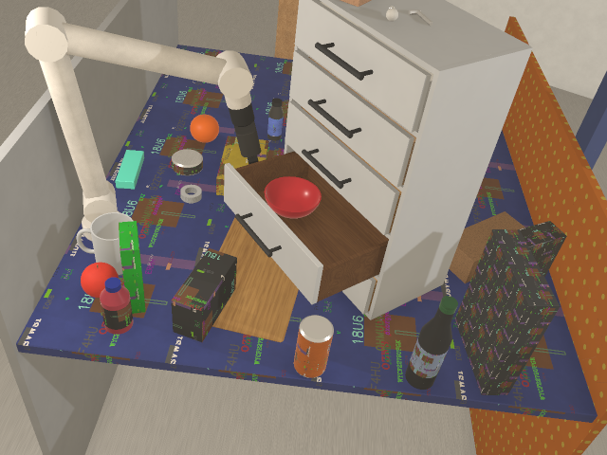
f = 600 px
How much farther off is the block at column 130, row 169 than the box at column 204, row 295? No need to be exact. -> 0.4 m
How much farther off is the can at column 187, row 162 than the spot at pixel column 313, row 375? No need to be exact. -> 0.4 m
How much farther off is the spot at pixel column 566, row 154 than the spot at pixel column 325, row 102? No need to be exact. -> 0.3 m
How much farther off is the spot at pixel column 142, row 264 than the spot at pixel column 109, row 309? No need to be exact. -> 0.2 m
distance camera the spot at pixel column 474, row 380
No need to be exact. -> 1.2 m
What distance is the spot at pixel column 480, row 388 from the camera at? No need to be exact. -> 1.2 m
